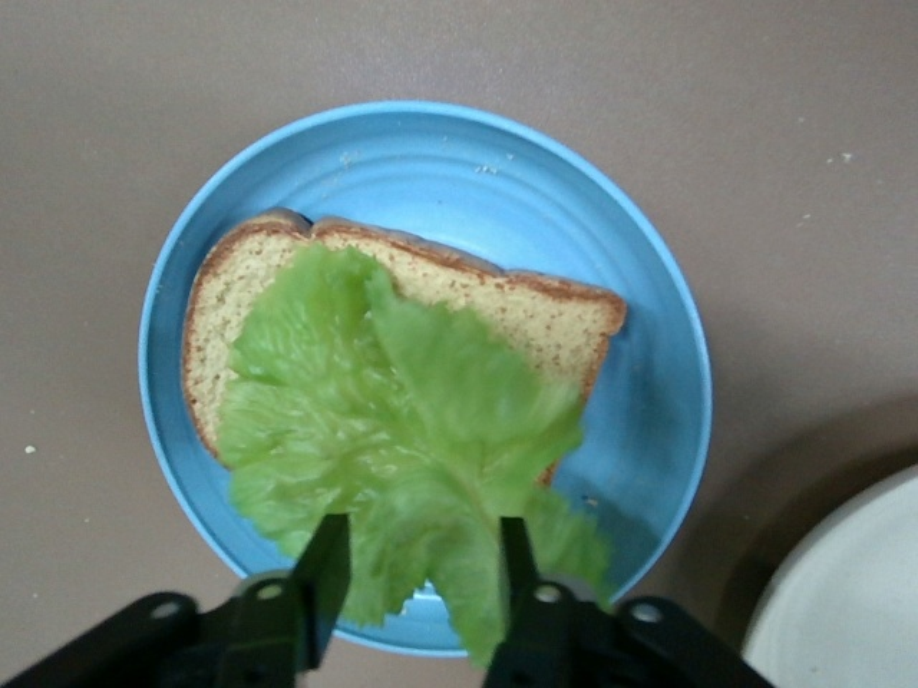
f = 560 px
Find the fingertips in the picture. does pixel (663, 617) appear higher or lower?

Lower.

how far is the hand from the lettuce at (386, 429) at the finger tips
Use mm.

38 mm.

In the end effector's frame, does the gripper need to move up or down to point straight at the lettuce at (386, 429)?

Up.

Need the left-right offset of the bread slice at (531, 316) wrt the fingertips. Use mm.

33 mm right.

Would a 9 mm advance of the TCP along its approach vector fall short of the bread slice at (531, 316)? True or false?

True.

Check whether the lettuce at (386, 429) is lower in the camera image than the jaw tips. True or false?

False.

